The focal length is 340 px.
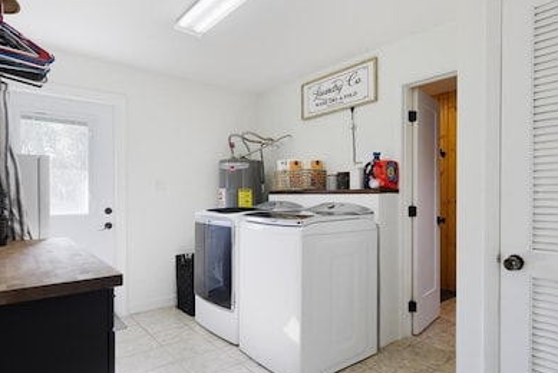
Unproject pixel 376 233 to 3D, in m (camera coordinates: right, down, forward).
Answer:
(0.76, 0.36, 2.56)

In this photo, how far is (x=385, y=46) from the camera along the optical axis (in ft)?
9.24

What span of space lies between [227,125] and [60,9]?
77.8 inches

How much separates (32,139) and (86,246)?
103 cm

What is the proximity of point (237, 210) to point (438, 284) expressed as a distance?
204 centimetres

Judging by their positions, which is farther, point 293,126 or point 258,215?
point 293,126

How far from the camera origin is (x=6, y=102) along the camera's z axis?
1605 mm

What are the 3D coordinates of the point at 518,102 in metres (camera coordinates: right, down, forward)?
(0.98, -0.34, 1.32)

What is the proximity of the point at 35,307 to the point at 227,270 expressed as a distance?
199cm

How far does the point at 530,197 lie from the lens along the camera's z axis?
1.29m

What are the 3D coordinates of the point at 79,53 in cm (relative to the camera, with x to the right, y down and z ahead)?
(-174, -117, 324)

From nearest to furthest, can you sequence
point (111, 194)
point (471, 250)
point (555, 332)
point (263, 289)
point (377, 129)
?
point (555, 332) < point (471, 250) < point (263, 289) < point (377, 129) < point (111, 194)

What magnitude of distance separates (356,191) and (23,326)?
2.26m

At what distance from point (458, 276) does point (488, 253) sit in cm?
20

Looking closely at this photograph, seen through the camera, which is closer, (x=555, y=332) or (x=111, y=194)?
(x=555, y=332)

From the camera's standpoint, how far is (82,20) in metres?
2.59

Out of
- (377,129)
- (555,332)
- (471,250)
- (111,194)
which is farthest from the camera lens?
(111,194)

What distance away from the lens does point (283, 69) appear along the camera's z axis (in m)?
3.48

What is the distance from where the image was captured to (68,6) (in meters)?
2.39

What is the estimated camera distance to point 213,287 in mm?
2885

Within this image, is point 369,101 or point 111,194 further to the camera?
point 111,194

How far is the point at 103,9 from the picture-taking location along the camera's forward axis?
241cm

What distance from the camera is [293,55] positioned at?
3.10m
